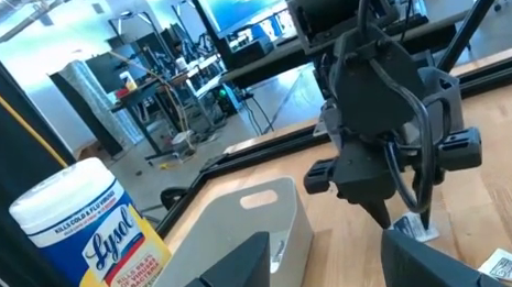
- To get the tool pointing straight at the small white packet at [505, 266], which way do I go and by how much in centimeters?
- 17.5cm right, 11.8cm down
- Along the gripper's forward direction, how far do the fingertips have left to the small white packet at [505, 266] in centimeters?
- about 16.5cm
